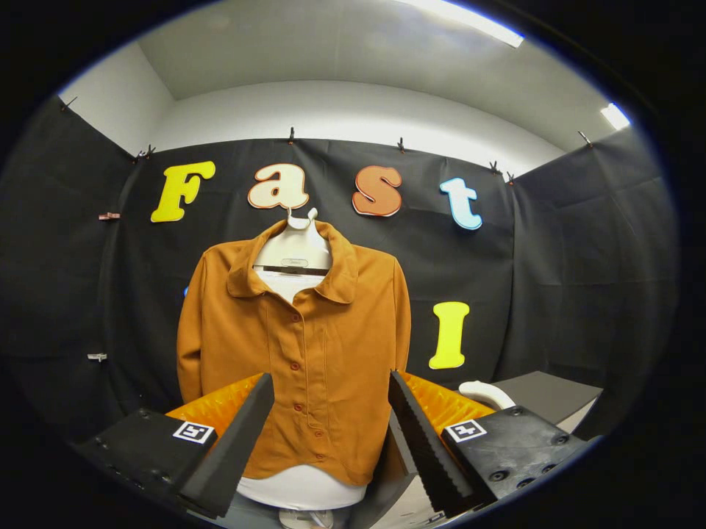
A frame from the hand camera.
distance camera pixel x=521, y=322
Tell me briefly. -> It's about 908 millimetres away.
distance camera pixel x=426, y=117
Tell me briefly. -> It's about 1123 millimetres away.
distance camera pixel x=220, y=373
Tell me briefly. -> It's about 323 millimetres away.
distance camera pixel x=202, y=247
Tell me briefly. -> It's about 745 millimetres away.
